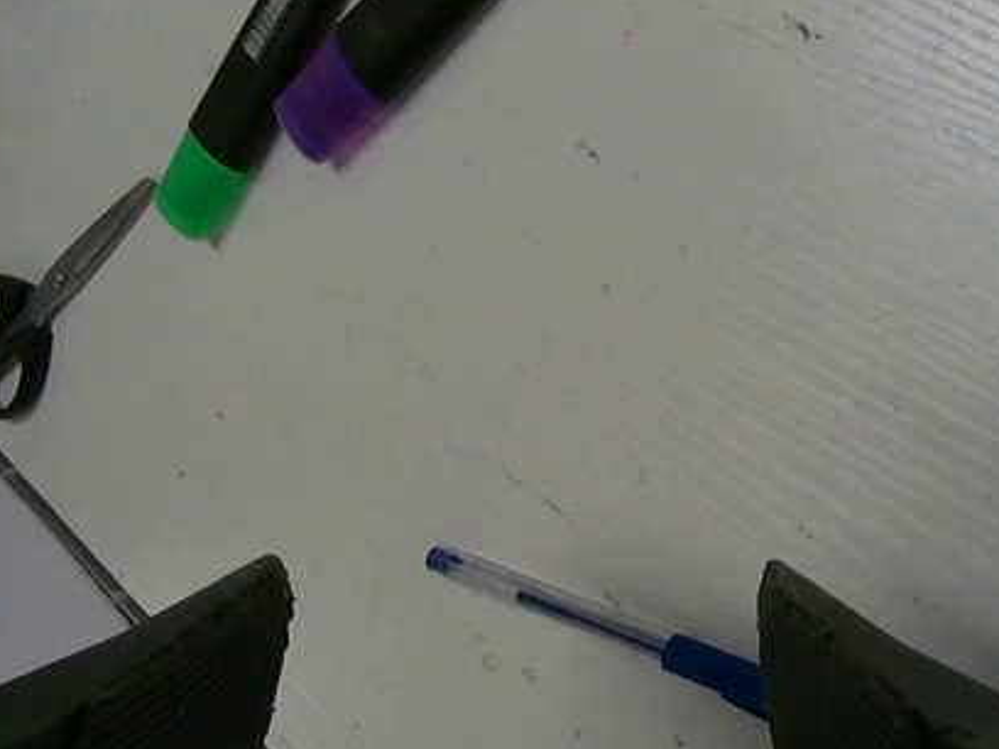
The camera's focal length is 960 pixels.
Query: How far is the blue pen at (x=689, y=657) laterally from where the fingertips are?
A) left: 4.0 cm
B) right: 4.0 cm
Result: B) right: 4.0 cm
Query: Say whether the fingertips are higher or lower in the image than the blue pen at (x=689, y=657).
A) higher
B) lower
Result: A) higher
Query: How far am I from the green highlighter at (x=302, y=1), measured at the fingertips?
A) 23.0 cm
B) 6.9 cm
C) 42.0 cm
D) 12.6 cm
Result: A) 23.0 cm
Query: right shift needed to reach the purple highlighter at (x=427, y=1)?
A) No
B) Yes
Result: A) No
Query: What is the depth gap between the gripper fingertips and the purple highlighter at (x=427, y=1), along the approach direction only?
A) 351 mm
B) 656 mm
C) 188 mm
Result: C) 188 mm
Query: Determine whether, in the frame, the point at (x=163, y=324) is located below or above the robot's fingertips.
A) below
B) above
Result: B) above
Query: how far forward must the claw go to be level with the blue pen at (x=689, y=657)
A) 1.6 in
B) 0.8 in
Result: A) 1.6 in
